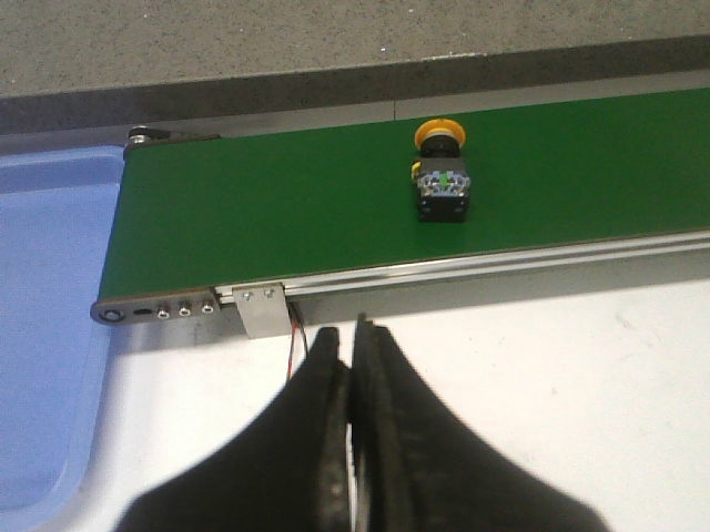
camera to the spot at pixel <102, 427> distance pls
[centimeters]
37.1 cm

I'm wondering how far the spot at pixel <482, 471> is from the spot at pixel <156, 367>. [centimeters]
37.2 cm

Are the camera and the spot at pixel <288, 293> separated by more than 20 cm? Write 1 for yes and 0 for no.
1

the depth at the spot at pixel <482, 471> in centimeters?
6.8 cm

